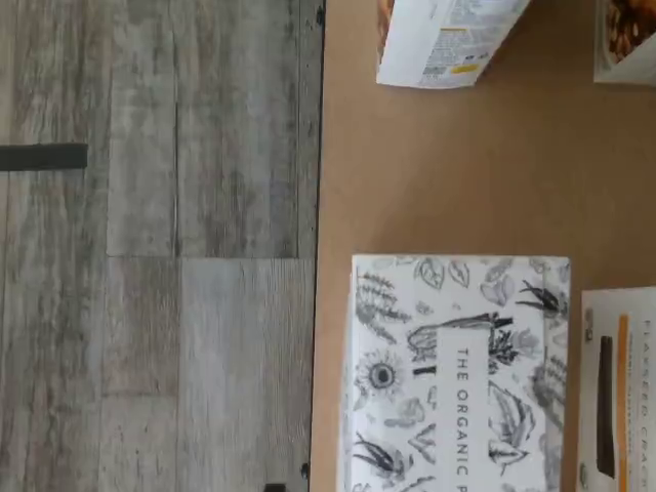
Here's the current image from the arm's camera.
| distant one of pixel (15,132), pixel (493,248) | pixel (15,132) |
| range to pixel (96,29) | 0.45 meters |
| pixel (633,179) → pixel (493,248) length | 0.09 meters |
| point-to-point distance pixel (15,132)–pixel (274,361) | 0.25 meters |
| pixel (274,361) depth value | 0.43 meters |
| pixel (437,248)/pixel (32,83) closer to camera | pixel (437,248) |
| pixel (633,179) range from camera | 0.36 meters |
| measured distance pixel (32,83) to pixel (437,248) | 0.31 meters |
